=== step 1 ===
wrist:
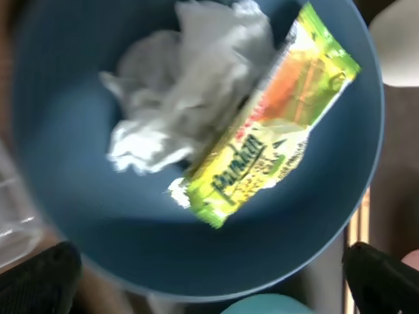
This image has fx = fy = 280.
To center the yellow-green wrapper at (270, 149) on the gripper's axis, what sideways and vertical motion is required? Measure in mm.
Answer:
Correction is 36 millimeters to the right and 1 millimeter up.
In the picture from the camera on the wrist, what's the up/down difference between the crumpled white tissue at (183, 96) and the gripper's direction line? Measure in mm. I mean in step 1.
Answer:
It's 33 millimeters up.
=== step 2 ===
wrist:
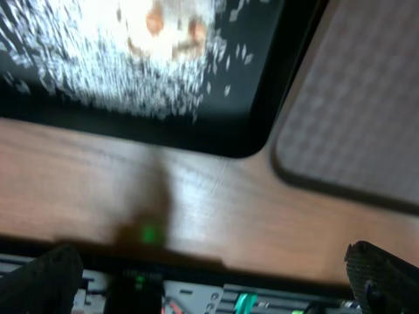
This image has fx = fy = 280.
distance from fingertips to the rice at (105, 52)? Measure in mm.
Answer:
It's 192 millimeters.
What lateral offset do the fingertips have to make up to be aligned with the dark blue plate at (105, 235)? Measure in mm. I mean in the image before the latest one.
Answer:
60 millimeters to the left.
